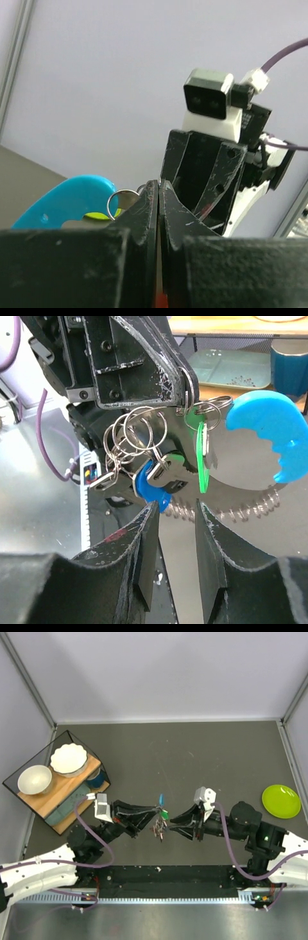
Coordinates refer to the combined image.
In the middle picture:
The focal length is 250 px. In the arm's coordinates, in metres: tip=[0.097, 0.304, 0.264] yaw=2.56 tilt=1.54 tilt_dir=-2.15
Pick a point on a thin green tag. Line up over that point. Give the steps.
Thin green tag: at (200, 461)
Where the gripper would land: (210, 597)
Offset right in the picture ≈ 0.017 m, ignoring height (the point only appears left of the landing spot because of the viewpoint)
Offset up in the picture ≈ 0.009 m
Picture right, in the arm's axes = (cos(yaw), sin(yaw)) = (cos(2.56), sin(2.56)) = (-0.836, 0.549)
Picture up, in the arm's axes = (-sin(yaw), cos(yaw)) = (-0.549, -0.836)
Move = offset right × picture right + offset up × picture up = 0.017 × (-0.836, 0.549) + 0.009 × (-0.549, -0.836) = (-0.019, 0.002) m
Target = tip + move = (0.097, 0.304) + (-0.019, 0.002) = (0.078, 0.306) m
Length of the move = √((-0.019)² + 0.002²) = 0.019 m
Lined up to begin with (within 0.02 m)? 0.019 < 0.02, so yes
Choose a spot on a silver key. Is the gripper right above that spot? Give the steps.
Silver key: at (171, 473)
Where the gripper would land: (210, 597)
Offset right in the picture ≈ -0.001 m
Offset up in the picture ≈ 0.014 m
Picture right, in the arm's axes = (cos(yaw), sin(yaw)) = (cos(2.56), sin(2.56)) = (-0.836, 0.549)
Picture up, in the arm's axes = (-sin(yaw), cos(yaw)) = (-0.549, -0.836)
Move = offset right × picture right + offset up × picture up = -0.001 × (-0.836, 0.549) + 0.014 × (-0.549, -0.836) = (-0.007, -0.012) m
Target = tip + move = (0.097, 0.304) + (-0.007, -0.012) = (0.090, 0.292) m
Length of the move = √((-0.007)² + (-0.012)²) = 0.014 m
Lined up (within 0.02 m)? 0.014 < 0.02, so yes
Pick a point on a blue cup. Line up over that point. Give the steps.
Blue cup: at (296, 364)
Where the gripper would land: (210, 597)
Offset right in the picture ≈ 0.182 m
Offset up in the picture ≈ 0.333 m
Picture right, in the arm's axes = (cos(yaw), sin(yaw)) = (cos(2.56), sin(2.56)) = (-0.836, 0.549)
Picture up, in the arm's axes = (-sin(yaw), cos(yaw)) = (-0.549, -0.836)
Move = offset right × picture right + offset up × picture up = 0.182 × (-0.836, 0.549) + 0.333 × (-0.549, -0.836) = (-0.335, -0.178) m
Target = tip + move = (0.097, 0.304) + (-0.335, -0.178) = (-0.238, 0.126) m
Length of the move = √((-0.335)² + (-0.178)²) = 0.379 m
Lined up to begin with (within 0.02 m)? 0.379 ≥ 0.02, so no
